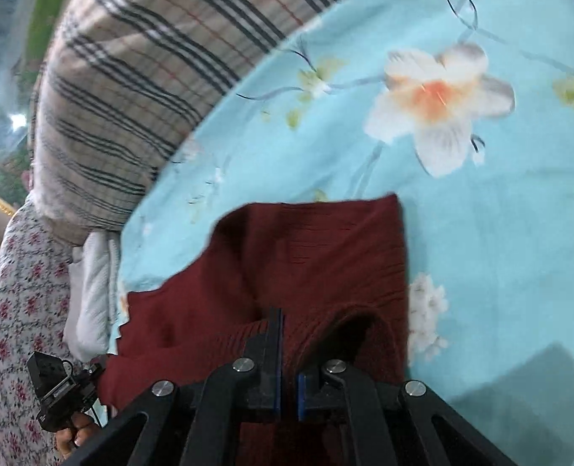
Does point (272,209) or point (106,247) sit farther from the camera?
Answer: I'd go with point (106,247).
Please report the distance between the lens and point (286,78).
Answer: Somewhere near 23.7 cm.
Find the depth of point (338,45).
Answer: I'd estimate 19.8 cm.
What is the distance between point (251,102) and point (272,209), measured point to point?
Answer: They're about 15.2 cm apart.
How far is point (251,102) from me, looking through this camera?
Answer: About 26.7 cm from the camera.
